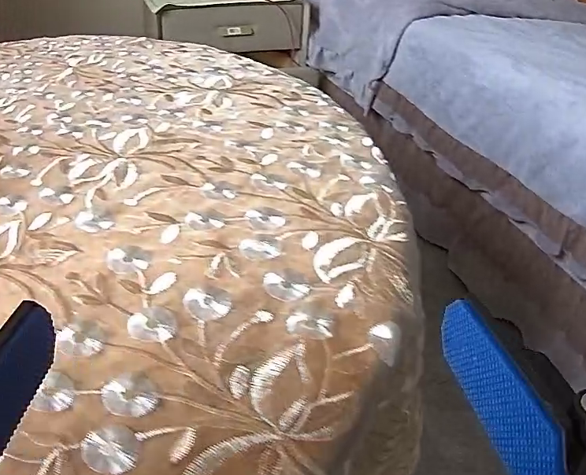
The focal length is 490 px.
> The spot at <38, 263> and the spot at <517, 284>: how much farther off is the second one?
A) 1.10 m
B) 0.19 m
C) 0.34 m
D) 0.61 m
D)
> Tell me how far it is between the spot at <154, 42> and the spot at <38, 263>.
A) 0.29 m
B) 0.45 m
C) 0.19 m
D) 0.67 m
B)
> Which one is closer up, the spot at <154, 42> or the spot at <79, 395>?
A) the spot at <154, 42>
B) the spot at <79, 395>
B)
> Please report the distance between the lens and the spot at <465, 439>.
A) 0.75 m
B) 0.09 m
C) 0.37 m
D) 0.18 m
A)
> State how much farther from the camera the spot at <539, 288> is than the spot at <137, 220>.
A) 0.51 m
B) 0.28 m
A)
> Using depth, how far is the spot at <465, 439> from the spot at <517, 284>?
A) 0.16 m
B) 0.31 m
B)
